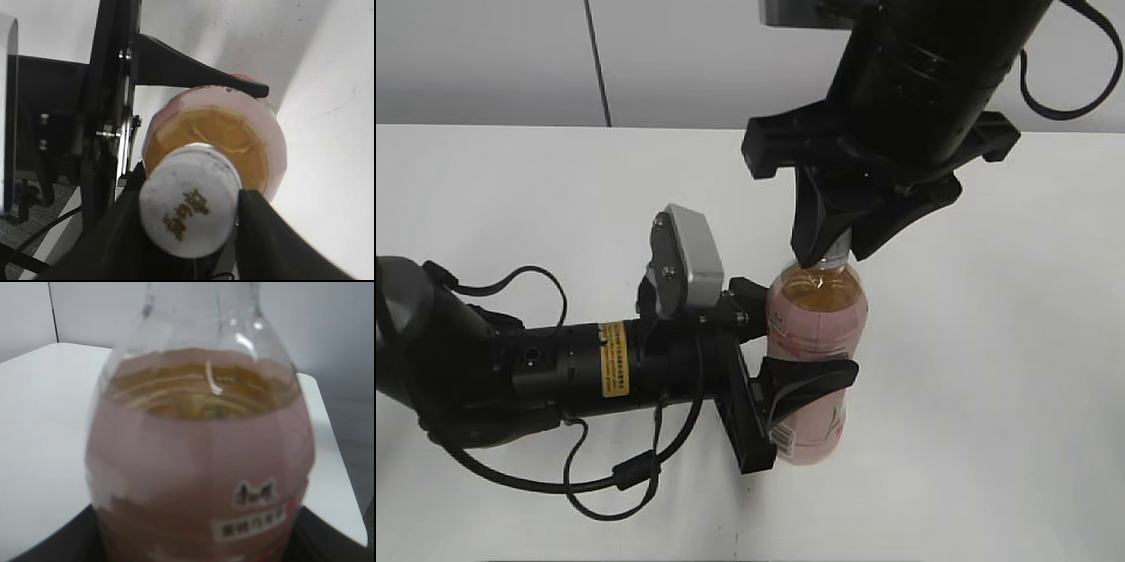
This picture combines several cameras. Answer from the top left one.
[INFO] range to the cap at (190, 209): 10.3 centimeters.
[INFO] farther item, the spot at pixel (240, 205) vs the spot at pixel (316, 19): The spot at pixel (316, 19).
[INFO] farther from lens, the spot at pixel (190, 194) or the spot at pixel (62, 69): The spot at pixel (62, 69).
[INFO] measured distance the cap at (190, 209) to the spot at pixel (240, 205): 1.6 centimeters.
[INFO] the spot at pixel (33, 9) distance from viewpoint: 31.0 centimeters.
